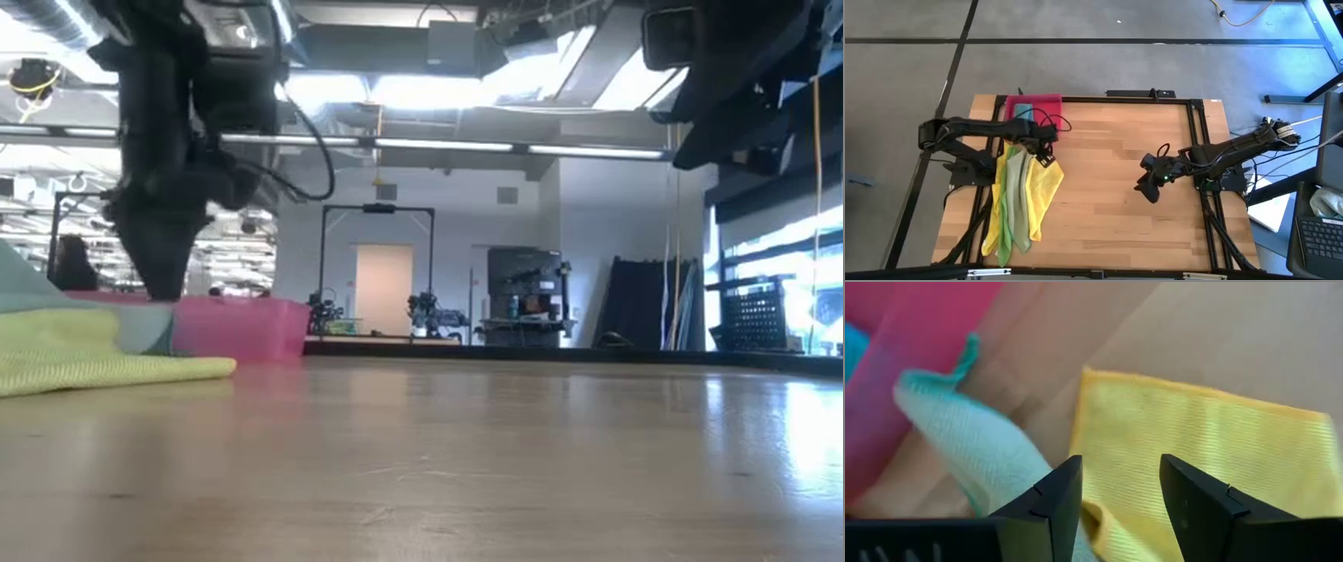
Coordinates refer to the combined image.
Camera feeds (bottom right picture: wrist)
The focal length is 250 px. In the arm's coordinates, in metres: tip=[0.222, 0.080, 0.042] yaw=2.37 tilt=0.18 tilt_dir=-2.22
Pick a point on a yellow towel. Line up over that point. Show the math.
Yellow towel: pixel (1196, 437)
Spot straight below the gripper: (1114, 440)
Offset right in the image ≈ 0.052 m
Offset up in the image ≈ 0.001 m
Image right, in the arm's axes = (cos(yaw), sin(yaw)) = (cos(2.37), sin(2.37)) = (-0.717, 0.697)
Image up, in the arm's axes = (-sin(yaw), cos(yaw)) = (-0.697, -0.717)
Move = offset right × image right + offset up × image up = 0.052 × (-0.717, 0.697) + 0.001 × (-0.697, -0.717) = (-0.038, 0.036) m
New position = tip + move = (0.222, 0.080) + (-0.038, 0.036) = (0.184, 0.116) m
Length of the move = √((-0.038)² + 0.036²) = 0.052 m
Lined up to begin with (within 0.02 m)? 0.052 ≥ 0.02, so no
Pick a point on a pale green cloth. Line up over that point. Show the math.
Pale green cloth: pixel (970, 437)
Spot straight below the gripper: (1114, 440)
Offset right in the image ≈ -0.079 m
Offset up in the image ≈ 0.007 m
Image right, in the arm's axes = (cos(yaw), sin(yaw)) = (cos(2.37), sin(2.37)) = (-0.717, 0.697)
Image up, in the arm's axes = (-sin(yaw), cos(yaw)) = (-0.697, -0.717)
Move = offset right × image right + offset up × image up = -0.079 × (-0.717, 0.697) + 0.007 × (-0.697, -0.717) = (0.052, -0.060) m
New position = tip + move = (0.222, 0.080) + (0.052, -0.060) = (0.274, 0.020) m
Length of the move = √(0.052² + (-0.060)²) = 0.079 m
Lined up to begin with (within 0.02 m)? 0.079 ≥ 0.02, so no
